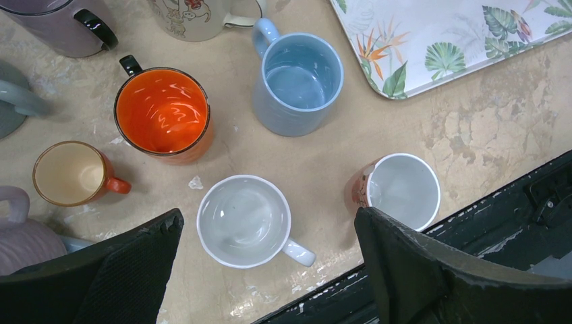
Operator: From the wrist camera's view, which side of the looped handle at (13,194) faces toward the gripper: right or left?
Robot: right
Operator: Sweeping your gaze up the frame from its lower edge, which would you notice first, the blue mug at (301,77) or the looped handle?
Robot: the looped handle
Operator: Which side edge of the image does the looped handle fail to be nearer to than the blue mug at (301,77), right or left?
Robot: right
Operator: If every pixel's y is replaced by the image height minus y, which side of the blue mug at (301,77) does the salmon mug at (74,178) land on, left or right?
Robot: left
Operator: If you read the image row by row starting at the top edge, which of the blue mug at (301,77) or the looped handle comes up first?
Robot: the blue mug
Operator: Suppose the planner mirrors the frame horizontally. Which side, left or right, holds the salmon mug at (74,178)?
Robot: right
